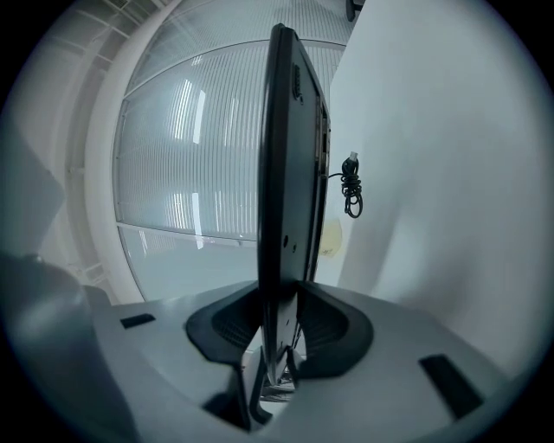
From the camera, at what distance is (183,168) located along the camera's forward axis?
52.4cm

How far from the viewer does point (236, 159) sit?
50.9cm

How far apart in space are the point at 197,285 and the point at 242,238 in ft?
1.567

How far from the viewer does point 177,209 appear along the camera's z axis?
22.71 inches

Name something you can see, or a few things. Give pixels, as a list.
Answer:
- keyboard (286, 156)
- coiled cable (351, 186)

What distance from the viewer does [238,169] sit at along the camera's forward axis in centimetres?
52.1

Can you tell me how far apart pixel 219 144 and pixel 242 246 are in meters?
0.470

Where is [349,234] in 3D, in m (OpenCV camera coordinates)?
(0.174, 0.040, 0.303)

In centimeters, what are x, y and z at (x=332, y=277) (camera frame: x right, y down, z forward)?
(16.4, 18.3, 36.8)

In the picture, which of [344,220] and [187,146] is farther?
[187,146]

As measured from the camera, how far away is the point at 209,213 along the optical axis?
576 mm

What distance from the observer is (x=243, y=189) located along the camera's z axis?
1.780ft

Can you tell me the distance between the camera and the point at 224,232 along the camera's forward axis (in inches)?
23.47

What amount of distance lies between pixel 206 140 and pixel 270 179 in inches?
24.62

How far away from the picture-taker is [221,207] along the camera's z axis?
568 mm

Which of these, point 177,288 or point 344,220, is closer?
point 344,220

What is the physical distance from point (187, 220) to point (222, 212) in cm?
21.4

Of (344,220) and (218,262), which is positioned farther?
(218,262)
